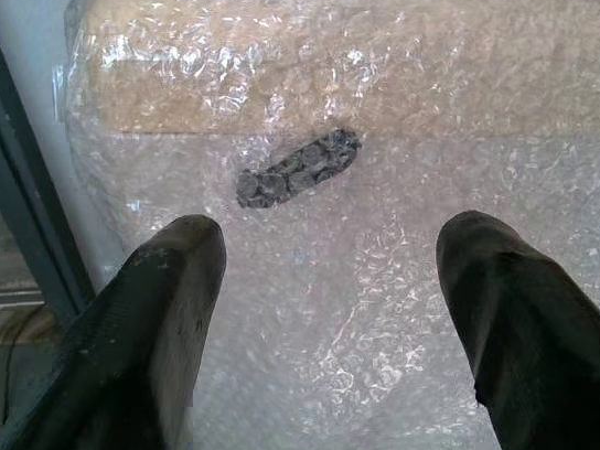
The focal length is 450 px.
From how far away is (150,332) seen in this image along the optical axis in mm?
62

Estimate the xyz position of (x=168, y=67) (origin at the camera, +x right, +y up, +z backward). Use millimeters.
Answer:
(-45, 53, -151)

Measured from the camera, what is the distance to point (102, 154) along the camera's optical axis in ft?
0.57

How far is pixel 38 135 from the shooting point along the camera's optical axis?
74.7 centimetres

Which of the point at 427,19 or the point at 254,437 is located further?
the point at 254,437

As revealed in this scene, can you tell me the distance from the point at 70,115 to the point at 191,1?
0.221ft

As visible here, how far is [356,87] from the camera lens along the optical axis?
151 mm

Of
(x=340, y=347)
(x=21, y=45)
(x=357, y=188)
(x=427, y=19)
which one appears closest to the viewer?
(x=427, y=19)

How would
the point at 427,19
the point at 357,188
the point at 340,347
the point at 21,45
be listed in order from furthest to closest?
the point at 21,45 > the point at 340,347 > the point at 357,188 > the point at 427,19

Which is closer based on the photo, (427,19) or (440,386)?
(427,19)

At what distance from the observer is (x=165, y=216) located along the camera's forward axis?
0.596 ft

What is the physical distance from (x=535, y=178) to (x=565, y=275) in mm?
108

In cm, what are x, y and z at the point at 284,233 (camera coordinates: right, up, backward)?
(-0.6, -0.3, -17.7)

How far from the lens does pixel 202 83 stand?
6.00 inches

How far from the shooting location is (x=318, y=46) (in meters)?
0.15

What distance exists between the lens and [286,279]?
0.19m

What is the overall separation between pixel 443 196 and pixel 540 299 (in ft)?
0.35

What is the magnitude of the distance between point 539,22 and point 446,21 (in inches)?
1.20

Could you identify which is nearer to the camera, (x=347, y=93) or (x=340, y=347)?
(x=347, y=93)

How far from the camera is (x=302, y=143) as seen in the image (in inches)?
6.28

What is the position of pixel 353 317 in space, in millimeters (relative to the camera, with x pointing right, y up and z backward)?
(23, -40, -198)

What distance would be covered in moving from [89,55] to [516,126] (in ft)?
0.49

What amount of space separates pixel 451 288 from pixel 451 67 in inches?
3.42
